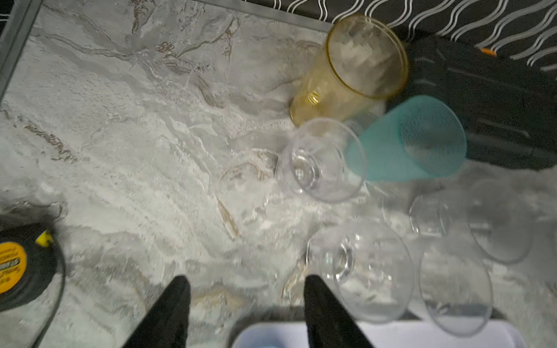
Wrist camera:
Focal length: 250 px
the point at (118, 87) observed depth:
0.294 meters.
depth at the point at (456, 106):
0.351 meters.
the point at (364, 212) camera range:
0.366 meters.
